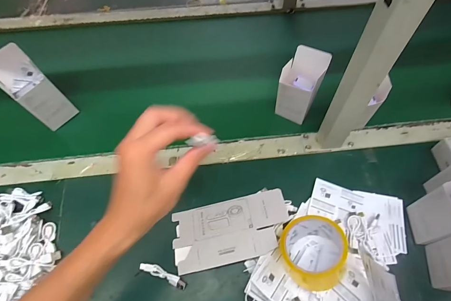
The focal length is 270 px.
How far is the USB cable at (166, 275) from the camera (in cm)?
42.2
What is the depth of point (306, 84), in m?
0.489
